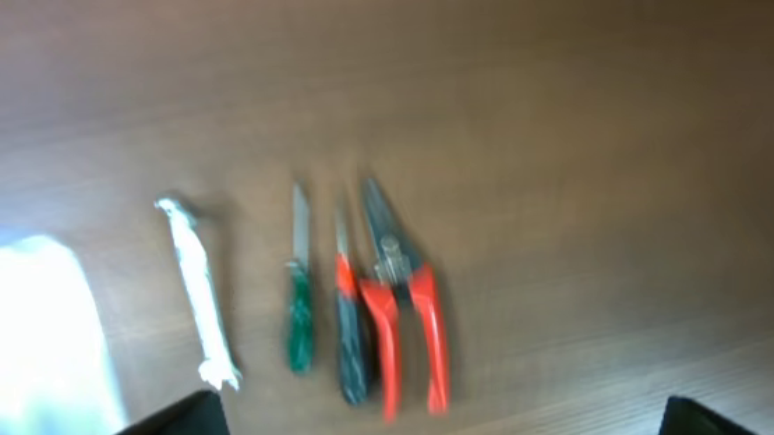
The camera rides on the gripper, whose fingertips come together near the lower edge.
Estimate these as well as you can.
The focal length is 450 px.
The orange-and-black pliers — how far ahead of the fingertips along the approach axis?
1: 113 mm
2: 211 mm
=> 2
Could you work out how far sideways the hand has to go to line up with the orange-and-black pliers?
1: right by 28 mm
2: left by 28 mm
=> 2
